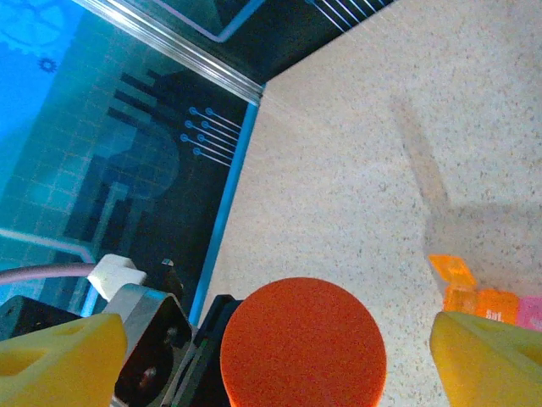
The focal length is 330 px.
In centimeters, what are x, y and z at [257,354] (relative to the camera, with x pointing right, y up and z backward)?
(-0.4, -4.0, -9.0)

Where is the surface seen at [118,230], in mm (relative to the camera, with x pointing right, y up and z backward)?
(-326, -49, -697)

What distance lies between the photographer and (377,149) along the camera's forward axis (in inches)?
17.69

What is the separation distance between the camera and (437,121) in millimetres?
386

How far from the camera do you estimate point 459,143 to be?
0.354 metres

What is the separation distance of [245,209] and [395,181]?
361 mm

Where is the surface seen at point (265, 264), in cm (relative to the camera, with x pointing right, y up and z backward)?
(-1.2, -10.0, -57.3)

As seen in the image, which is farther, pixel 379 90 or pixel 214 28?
pixel 214 28

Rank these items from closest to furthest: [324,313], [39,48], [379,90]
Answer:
[324,313] < [379,90] < [39,48]

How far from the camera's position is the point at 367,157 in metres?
0.459

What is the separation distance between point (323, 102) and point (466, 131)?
0.290 meters

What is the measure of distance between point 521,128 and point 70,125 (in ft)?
2.407

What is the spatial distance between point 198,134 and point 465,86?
0.598 meters

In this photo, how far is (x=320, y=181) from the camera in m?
0.526

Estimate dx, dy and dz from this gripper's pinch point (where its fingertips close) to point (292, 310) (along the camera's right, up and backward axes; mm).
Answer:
(5, 4, -3)

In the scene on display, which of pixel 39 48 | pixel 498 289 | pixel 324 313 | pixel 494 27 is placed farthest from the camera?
pixel 39 48

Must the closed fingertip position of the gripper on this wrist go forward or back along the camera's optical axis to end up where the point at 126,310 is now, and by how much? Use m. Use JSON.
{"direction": "forward", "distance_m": 0.038}

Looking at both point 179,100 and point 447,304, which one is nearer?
point 447,304

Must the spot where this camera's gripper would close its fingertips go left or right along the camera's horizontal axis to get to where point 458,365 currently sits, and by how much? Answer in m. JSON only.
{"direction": "right", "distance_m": 0.045}

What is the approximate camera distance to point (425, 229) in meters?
0.355

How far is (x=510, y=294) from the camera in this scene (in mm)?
254

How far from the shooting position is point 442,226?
1.114 ft

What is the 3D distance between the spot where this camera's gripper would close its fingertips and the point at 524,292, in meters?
0.269

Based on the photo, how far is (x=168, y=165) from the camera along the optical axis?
768mm

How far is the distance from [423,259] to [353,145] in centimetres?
21.1

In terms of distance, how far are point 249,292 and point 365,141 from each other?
0.321 meters

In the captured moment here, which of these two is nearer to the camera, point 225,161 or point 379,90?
point 379,90
